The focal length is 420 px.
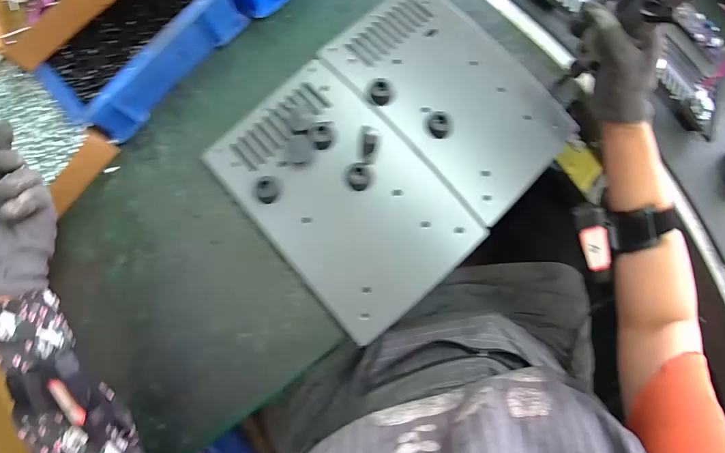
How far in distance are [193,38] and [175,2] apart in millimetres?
80

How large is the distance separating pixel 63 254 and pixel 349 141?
333mm

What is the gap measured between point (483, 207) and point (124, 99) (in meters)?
0.346

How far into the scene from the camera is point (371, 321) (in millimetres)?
356

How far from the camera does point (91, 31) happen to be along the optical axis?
356 mm

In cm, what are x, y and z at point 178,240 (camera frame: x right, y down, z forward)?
(-17.4, 1.4, 37.3)

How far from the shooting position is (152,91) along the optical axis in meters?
0.371

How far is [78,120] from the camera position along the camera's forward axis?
31.0cm

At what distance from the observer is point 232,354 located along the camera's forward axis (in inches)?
14.33

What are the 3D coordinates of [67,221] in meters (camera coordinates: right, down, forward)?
(-0.322, -0.005, 0.380)

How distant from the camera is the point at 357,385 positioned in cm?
43.7

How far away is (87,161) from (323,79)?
0.858 ft

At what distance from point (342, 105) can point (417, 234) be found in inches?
5.32

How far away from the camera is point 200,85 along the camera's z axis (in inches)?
15.83

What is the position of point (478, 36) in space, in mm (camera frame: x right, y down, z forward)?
(131, -195, 398)

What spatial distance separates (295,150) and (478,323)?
0.286 metres

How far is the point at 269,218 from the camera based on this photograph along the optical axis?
362mm

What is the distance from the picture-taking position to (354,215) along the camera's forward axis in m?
0.365
